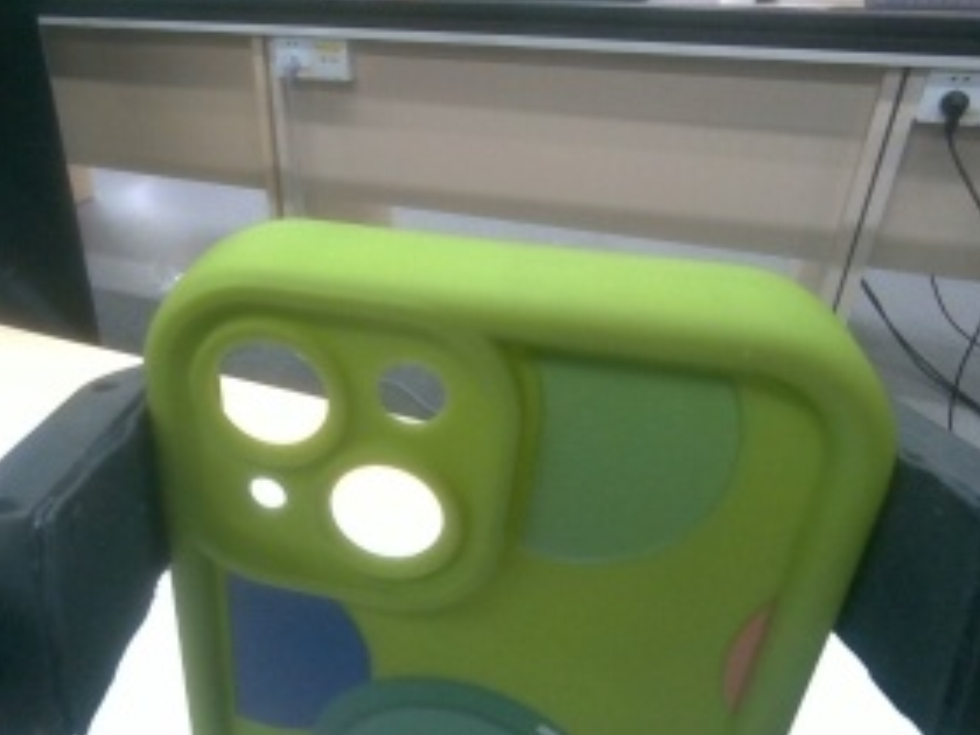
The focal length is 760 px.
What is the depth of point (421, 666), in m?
0.093
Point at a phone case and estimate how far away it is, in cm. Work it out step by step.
Position in the image: (519, 533)
Edges: (166, 495), (880, 495)
Span in pixels = 880 - 166 = 714 px
Physical span ≈ 7.8 cm
Depth = focal length * physical span / span in pixels = 760 * 7.8 / 714 = 8.3 cm
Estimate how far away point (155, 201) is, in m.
2.578
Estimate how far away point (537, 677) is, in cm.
9.1
